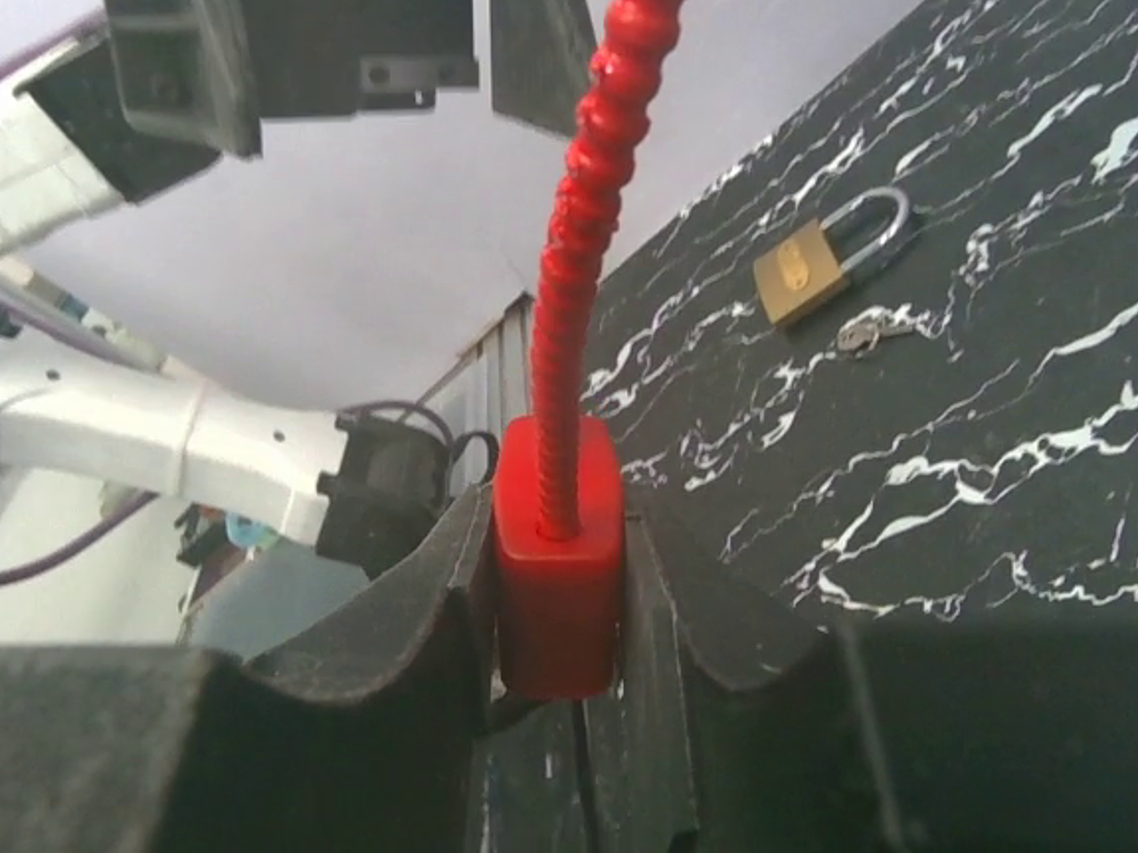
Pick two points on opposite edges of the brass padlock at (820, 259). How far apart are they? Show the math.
Actual size ≈ 10.2 cm
Edge pixels: (761, 302), (907, 197)
Size in pixels = √((907 − 761)² + (302 − 197)²) = 180 px
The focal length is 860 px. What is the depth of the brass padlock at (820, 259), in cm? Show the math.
Distance = focal length × actual size / size in pixels = 860 × 10.2 / 180 = 48.7 cm
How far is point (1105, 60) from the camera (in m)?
0.45
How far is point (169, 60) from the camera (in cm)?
20.9
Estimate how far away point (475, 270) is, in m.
0.79
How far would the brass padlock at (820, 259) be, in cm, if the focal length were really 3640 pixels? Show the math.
Distance = focal length × actual size / size in pixels = 3640 × 10.2 / 180 = 206.3 cm
